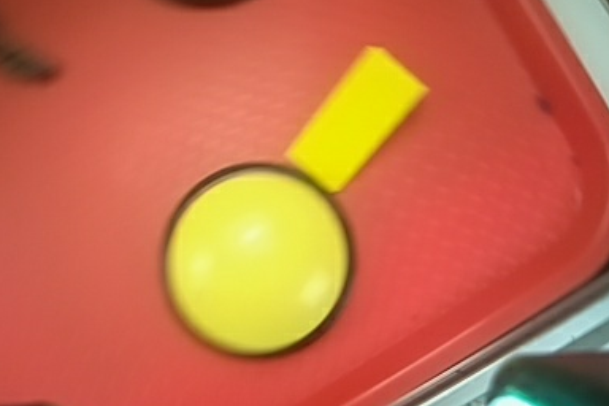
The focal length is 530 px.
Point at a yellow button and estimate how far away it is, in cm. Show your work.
Position in the image: (260, 243)
Opposite edges: (257, 167), (257, 354)
Size in the image = 354 - 167 = 187 px
Real size ≈ 8.2 cm
Depth = focal length · real size / size in the image = 530 · 8.2 / 187 = 23.2 cm
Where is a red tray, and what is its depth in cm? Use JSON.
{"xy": [16, 203], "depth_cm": 25.1}
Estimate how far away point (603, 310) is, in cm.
24.6
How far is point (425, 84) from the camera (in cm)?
25.7
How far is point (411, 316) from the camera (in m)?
0.251
